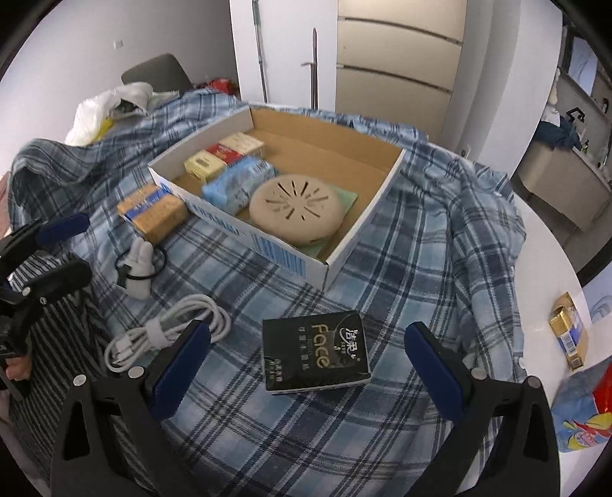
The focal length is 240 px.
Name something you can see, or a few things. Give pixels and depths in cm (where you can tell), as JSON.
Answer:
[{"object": "gold box", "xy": [568, 337]}, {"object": "black tissue pack", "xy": [316, 352], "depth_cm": 13.1}, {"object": "colourful packet", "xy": [585, 413]}]

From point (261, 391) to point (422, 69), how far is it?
1108 mm

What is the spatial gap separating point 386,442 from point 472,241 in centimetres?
17.0

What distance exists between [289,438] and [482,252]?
200 millimetres

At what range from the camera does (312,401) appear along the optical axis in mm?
132

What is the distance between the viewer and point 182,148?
0.244 metres

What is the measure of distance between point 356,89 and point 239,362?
1.106 m

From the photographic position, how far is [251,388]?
0.136 meters

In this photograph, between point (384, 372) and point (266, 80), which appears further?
point (266, 80)

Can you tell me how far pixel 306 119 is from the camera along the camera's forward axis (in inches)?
10.64

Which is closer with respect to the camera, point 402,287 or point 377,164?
point 402,287

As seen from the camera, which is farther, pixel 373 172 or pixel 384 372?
pixel 373 172

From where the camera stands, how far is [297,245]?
18.0cm

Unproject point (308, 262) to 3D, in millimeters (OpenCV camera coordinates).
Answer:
(2, 4, 153)

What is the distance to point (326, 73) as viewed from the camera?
1162mm

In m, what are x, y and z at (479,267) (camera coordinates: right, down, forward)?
(0.138, 0.009, 0.149)

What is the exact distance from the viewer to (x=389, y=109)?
86.0 cm

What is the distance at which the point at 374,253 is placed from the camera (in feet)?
0.649
